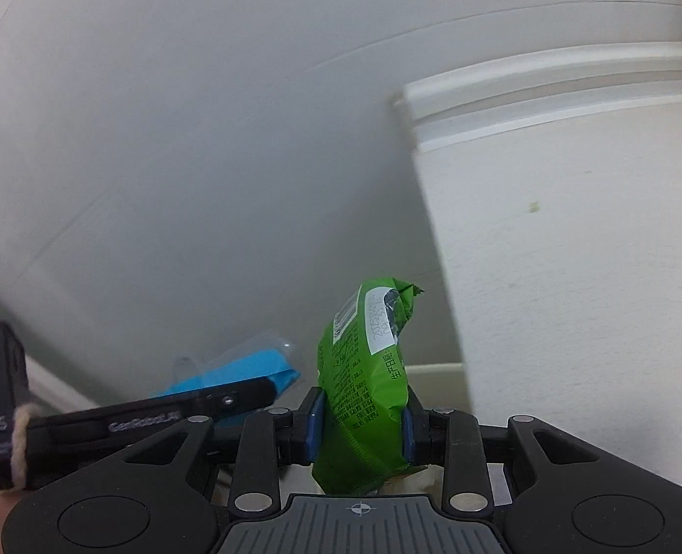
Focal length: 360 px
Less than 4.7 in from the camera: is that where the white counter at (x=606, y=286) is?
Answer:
no
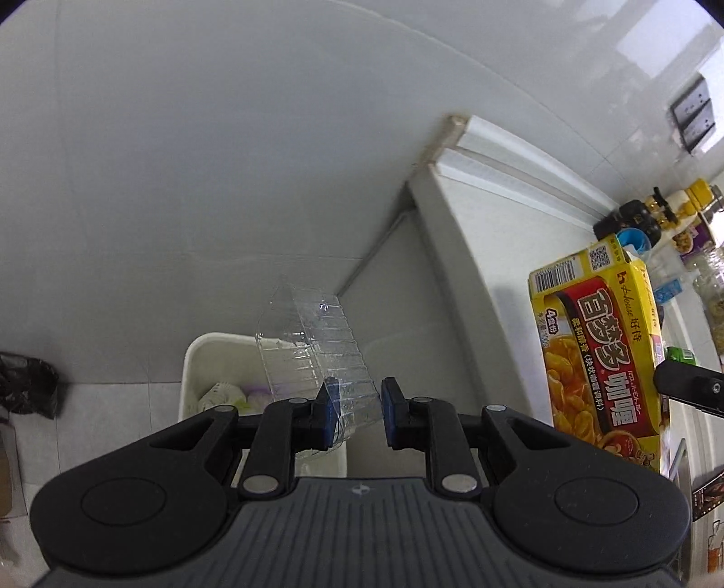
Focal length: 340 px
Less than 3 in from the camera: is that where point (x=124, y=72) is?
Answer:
no
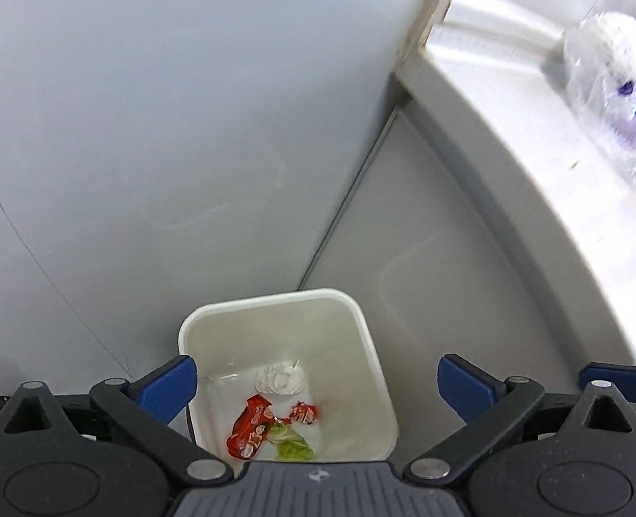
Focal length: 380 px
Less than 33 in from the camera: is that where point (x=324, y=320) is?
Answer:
yes
